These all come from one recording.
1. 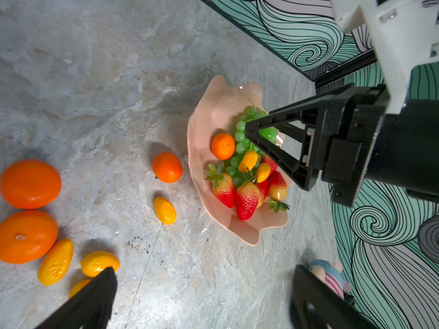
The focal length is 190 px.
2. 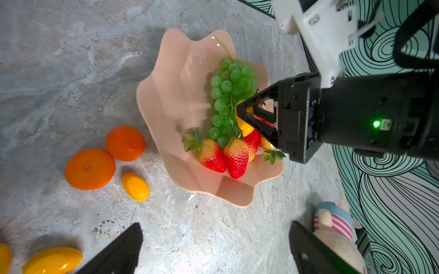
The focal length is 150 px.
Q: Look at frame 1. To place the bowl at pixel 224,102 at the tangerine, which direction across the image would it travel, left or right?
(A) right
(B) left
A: B
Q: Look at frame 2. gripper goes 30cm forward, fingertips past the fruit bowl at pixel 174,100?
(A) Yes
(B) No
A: A
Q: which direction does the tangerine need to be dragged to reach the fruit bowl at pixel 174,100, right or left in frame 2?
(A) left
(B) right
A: B
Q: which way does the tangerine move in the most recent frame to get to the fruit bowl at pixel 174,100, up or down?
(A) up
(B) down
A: A
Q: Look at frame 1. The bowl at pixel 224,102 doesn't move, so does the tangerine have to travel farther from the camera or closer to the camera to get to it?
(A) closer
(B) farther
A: B
